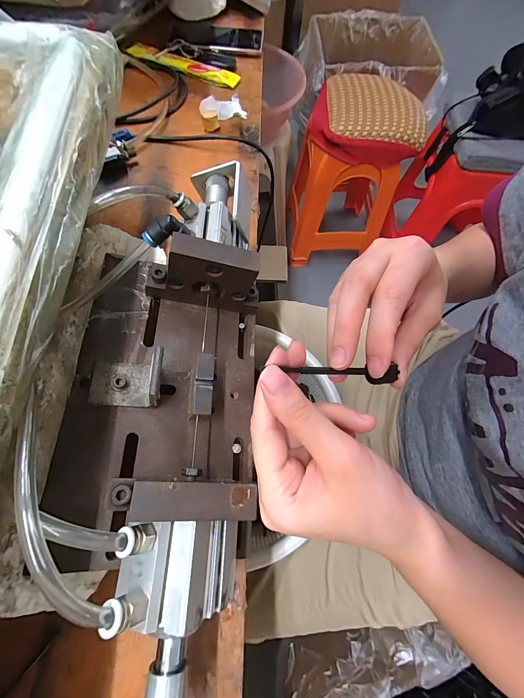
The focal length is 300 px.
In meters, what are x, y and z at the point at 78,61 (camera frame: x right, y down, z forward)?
(-0.150, -0.234, 0.242)

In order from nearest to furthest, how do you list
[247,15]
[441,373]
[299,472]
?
[299,472] → [441,373] → [247,15]

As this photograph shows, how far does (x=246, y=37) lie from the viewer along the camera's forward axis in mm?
602

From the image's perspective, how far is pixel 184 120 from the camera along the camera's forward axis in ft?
1.492

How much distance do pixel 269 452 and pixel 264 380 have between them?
3.7 cm

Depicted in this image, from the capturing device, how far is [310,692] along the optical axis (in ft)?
1.371

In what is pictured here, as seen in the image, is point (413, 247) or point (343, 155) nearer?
point (413, 247)

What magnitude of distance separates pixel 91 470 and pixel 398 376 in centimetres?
22.0

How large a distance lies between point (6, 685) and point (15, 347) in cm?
23.9

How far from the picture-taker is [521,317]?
23.8 cm

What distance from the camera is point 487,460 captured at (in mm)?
233

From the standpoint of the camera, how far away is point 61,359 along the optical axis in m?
0.247

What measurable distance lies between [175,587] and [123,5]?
774mm

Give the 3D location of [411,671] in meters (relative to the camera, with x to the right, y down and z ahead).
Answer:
(0.214, 0.461, 0.425)

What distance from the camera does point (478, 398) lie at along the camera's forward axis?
9.58 inches

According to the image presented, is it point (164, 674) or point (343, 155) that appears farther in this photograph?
point (343, 155)

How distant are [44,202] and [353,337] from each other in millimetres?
206

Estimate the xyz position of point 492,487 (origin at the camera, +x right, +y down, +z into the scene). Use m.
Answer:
(0.181, 0.109, 0.234)

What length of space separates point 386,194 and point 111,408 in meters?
1.078

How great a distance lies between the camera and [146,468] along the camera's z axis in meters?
0.226

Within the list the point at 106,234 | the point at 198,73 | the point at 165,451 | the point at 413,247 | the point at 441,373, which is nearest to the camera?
the point at 413,247

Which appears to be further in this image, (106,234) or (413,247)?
(106,234)

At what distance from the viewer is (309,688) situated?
42.4 cm
